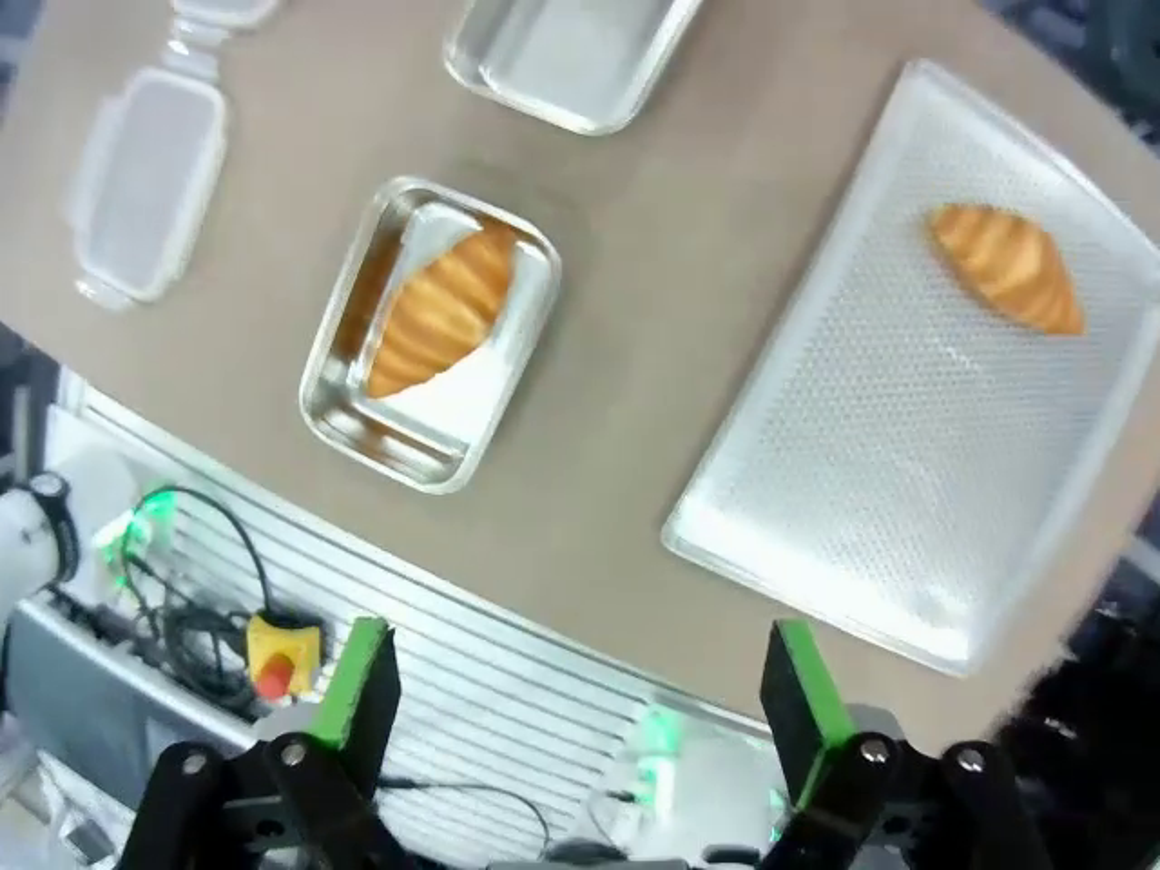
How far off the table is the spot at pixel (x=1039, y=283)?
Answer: About 5.0 centimeters
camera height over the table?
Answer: About 44.9 centimeters
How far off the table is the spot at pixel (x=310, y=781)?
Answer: About 38.6 centimeters
